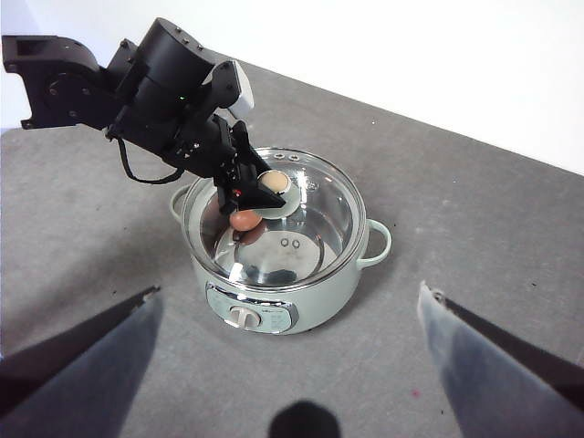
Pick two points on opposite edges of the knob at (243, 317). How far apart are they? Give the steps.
Actual size: about 3.9 cm
Edge pixels: (230, 313), (259, 323)
Apparent size = sqrt((259 - 230)^2 + (323 - 313)^2) = 31 px
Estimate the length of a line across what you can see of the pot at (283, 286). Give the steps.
Actual size: about 24.2 cm
Edge pixels: (198, 281), (362, 199)
Apparent size = sqrt((362 - 198)^2 + (281 - 199)^2) = 183 px
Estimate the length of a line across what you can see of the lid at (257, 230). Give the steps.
Actual size: about 23.4 cm
Edge pixels: (199, 261), (351, 181)
Apparent size = sqrt((351 - 199)^2 + (261 - 181)^2) = 172 px
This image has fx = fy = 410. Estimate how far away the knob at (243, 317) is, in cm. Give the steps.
Depth = focal length * actual size / apparent size = 410 * 3.9 / 31 = 51.6 cm
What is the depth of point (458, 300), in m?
0.608
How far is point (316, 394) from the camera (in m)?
0.527
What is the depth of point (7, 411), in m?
0.066
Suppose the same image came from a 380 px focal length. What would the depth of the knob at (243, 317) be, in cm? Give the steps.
Depth = focal length * actual size / apparent size = 380 * 3.9 / 31 = 47.8 cm
